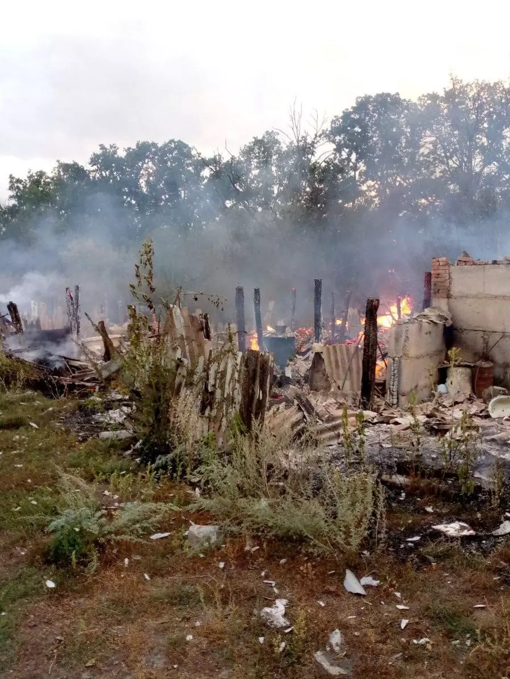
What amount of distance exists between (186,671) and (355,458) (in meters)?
3.40

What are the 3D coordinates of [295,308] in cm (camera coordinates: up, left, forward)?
(203, -263, 3097)

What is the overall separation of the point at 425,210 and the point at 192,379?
2635 centimetres

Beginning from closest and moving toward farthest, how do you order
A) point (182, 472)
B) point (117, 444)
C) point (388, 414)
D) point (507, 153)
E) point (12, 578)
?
point (12, 578)
point (182, 472)
point (117, 444)
point (388, 414)
point (507, 153)

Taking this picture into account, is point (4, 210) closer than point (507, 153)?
No

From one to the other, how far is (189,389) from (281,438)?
1.33m

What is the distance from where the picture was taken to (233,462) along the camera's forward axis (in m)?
4.84

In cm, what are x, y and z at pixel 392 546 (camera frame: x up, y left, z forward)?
(-167, -111, 390)

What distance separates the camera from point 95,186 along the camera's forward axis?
38.8 meters

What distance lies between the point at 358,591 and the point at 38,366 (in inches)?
335

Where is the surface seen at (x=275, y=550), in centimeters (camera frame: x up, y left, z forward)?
(-172, -17, 395)

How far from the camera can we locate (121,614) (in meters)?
3.21

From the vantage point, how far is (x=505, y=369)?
10.4 m

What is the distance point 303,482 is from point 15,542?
2614 millimetres

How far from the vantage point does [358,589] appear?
3.38m

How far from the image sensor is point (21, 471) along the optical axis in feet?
18.7

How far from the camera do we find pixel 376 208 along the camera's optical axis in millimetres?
29229

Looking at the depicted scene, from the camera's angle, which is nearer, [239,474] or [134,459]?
[239,474]

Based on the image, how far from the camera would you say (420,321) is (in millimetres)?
10084

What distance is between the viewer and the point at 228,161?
33.0 metres

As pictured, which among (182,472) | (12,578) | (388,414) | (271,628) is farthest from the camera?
(388,414)

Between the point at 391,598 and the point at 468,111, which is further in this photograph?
the point at 468,111

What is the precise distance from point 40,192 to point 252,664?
4016 cm
